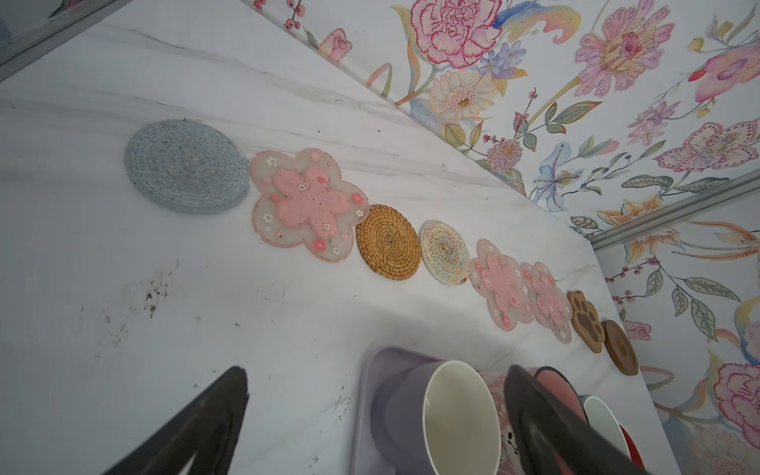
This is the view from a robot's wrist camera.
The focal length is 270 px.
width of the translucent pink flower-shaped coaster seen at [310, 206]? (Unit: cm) Around 14.2 centimetres.
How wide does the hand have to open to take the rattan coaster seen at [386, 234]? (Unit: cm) Around 10.1 centimetres.
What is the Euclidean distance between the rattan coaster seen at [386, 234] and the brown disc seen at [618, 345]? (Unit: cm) Around 61.8 centimetres.
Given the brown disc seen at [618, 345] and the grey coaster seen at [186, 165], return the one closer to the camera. The grey coaster.
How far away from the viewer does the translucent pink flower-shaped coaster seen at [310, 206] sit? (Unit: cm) Around 33.2 centimetres.
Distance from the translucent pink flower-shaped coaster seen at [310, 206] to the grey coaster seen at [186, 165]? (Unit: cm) Around 13.2 centimetres.
